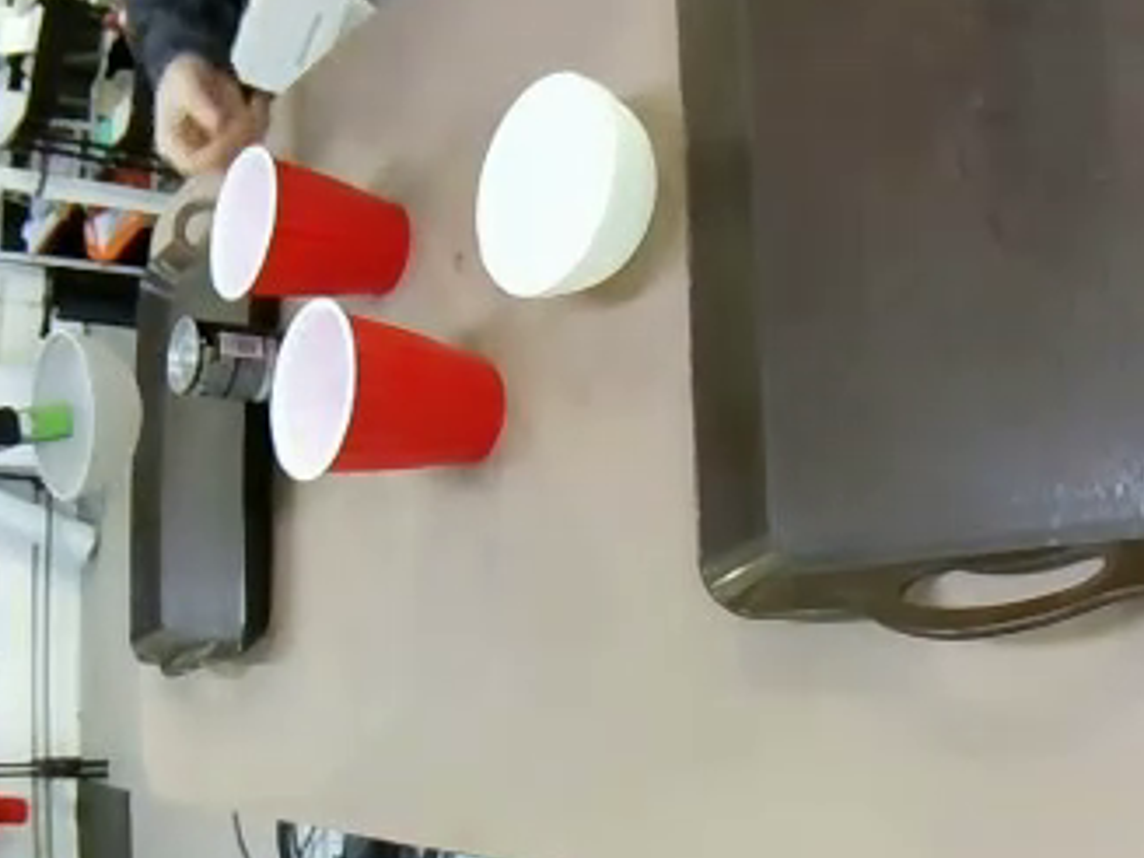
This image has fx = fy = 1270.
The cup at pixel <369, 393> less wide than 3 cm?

nope

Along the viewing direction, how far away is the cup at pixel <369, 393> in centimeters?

64.0 cm

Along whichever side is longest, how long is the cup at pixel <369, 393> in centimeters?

12.9 cm

